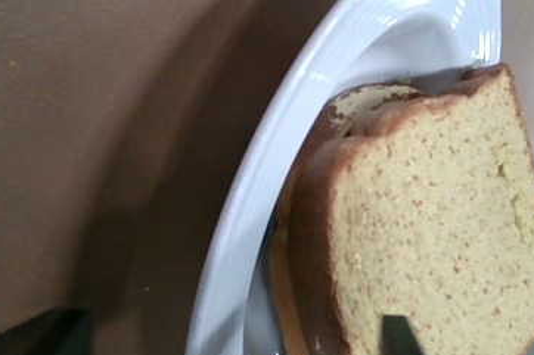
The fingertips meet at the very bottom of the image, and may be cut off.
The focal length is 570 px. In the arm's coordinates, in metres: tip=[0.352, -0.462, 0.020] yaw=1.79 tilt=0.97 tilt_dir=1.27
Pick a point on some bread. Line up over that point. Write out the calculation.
Bread: at (419, 221)
Going straight down, the gripper lands at: (233, 350)
Gap right in the picture ≈ 0.074 m
Gap up in the picture ≈ 0.010 m
Picture right, in the arm's axes = (cos(yaw), sin(yaw)) = (cos(1.79), sin(1.79)) = (-0.217, 0.976)
Picture up, in the arm's axes = (-sin(yaw), cos(yaw)) = (-0.976, -0.217)
Move = gap right · picture right + gap up · picture up = 0.074 · (-0.217, 0.976) + 0.010 · (-0.976, -0.217) = (-0.026, 0.070) m
New position = tip + move = (0.352, -0.462) + (-0.026, 0.070) = (0.326, -0.392) m
Length of the move = √((-0.026)² + 0.070²) = 0.075 m
Lined up before moving (within 0.02 m)? 0.075 ≥ 0.02, so no
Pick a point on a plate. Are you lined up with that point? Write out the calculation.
Plate: at (419, 15)
Going straight down, the gripper lands at: (233, 350)
Gap right in the picture ≈ 0.102 m
Gap up in the picture ≈ 0.073 m
Picture right, in the arm's axes = (cos(yaw), sin(yaw)) = (cos(1.79), sin(1.79)) = (-0.217, 0.976)
Picture up, in the arm's axes = (-sin(yaw), cos(yaw)) = (-0.976, -0.217)
Move = gap right · picture right + gap up · picture up = 0.102 · (-0.217, 0.976) + 0.073 · (-0.976, -0.217) = (-0.093, 0.084) m
New position = tip + move = (0.352, -0.462) + (-0.093, 0.084) = (0.259, -0.378) m
Length of the move = √((-0.093)² + 0.084²) = 0.125 m
Lined up (within 0.02 m)? 0.125 ≥ 0.02, so no
